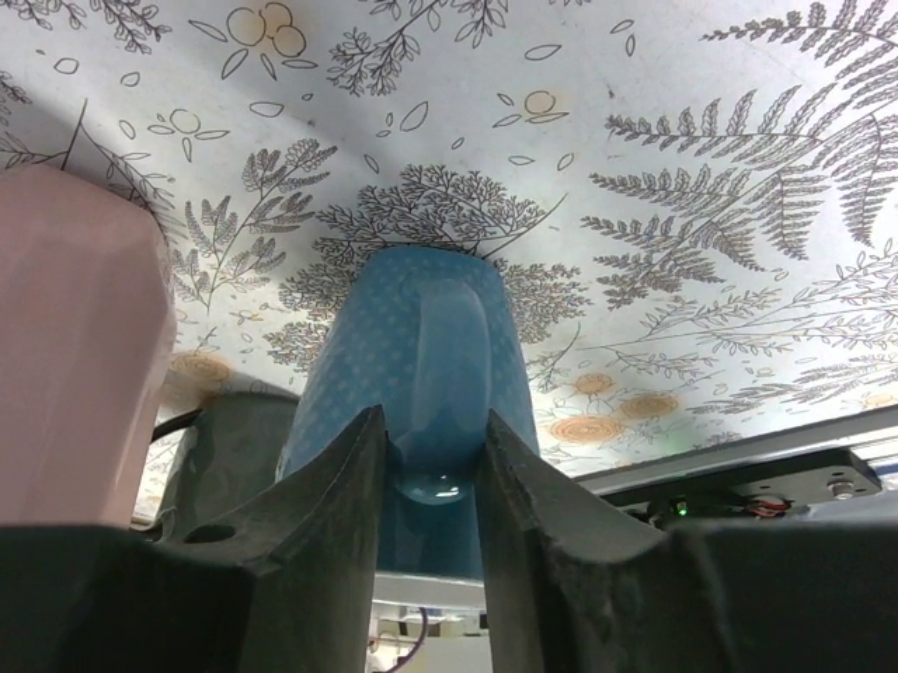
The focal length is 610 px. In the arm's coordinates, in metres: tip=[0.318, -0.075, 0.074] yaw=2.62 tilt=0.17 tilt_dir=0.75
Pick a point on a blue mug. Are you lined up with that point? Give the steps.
Blue mug: at (431, 389)
Going straight down, the gripper lands at: (427, 417)
Error right in the picture ~ 0.002 m
Error up in the picture ~ 0.015 m
Picture right, in the arm's axes = (cos(yaw), sin(yaw)) = (cos(2.62), sin(2.62)) = (-0.867, 0.498)
Picture up, in the arm's axes = (-sin(yaw), cos(yaw)) = (-0.498, -0.867)
Move = error right * picture right + error up * picture up = 0.002 * (-0.867, 0.498) + 0.015 * (-0.498, -0.867) = (-0.009, -0.012) m
Goal = tip + move = (0.318, -0.075) + (-0.009, -0.012) = (0.309, -0.087) m
Distance to move = sqrt((-0.009)**2 + (-0.012)**2) = 0.015 m
Lined up (within 0.02 m)? 0.015 < 0.02, so yes
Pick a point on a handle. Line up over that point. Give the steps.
Handle: at (439, 442)
Going straight down, the gripper lands at: (427, 417)
Error right in the picture ~ 0.004 m
Error up in the picture ~ 0.013 m (measured parallel to the ground, though from here the point appears below the landing spot)
Picture right, in the arm's axes = (cos(yaw), sin(yaw)) = (cos(2.62), sin(2.62)) = (-0.867, 0.498)
Picture up, in the arm's axes = (-sin(yaw), cos(yaw)) = (-0.498, -0.867)
Move = error right * picture right + error up * picture up = 0.004 * (-0.867, 0.498) + 0.013 * (-0.498, -0.867) = (-0.010, -0.009) m
Goal = tip + move = (0.318, -0.075) + (-0.010, -0.009) = (0.308, -0.084) m
Distance to move = sqrt((-0.010)**2 + (-0.009)**2) = 0.013 m
Lined up before the move (within 0.02 m)? 0.013 < 0.02, so yes
